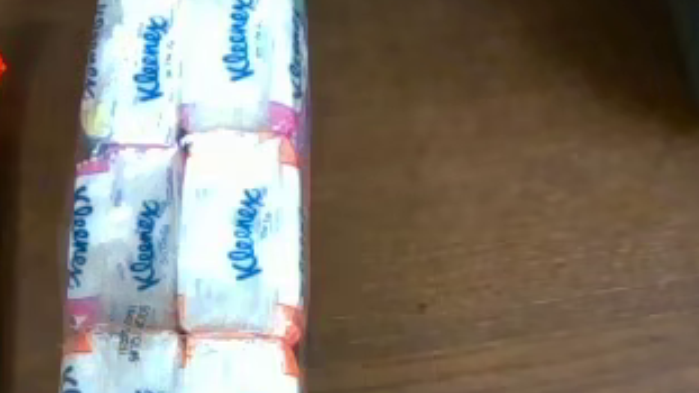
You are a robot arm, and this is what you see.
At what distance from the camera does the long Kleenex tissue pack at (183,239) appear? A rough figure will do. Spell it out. Eighteen centimetres
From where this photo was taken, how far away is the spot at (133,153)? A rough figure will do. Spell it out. Twenty centimetres
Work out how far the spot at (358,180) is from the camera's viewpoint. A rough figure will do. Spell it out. Twenty-six centimetres
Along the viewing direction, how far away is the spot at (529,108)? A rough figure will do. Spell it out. Twenty-seven centimetres
